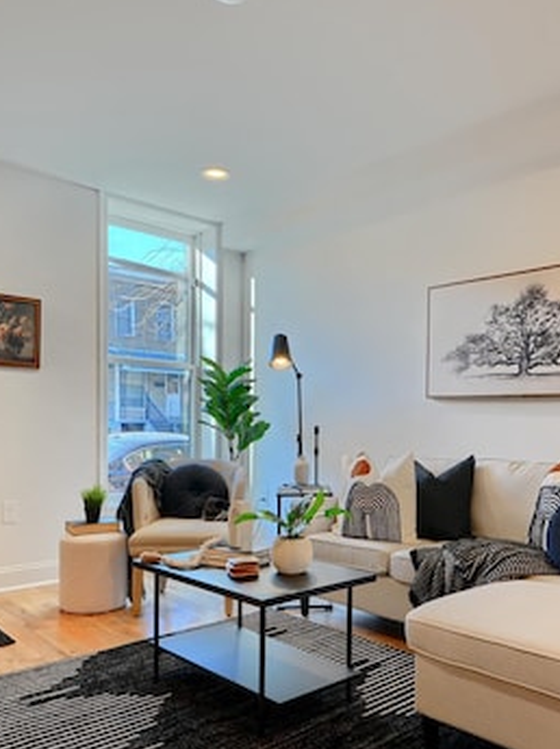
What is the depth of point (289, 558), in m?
2.461
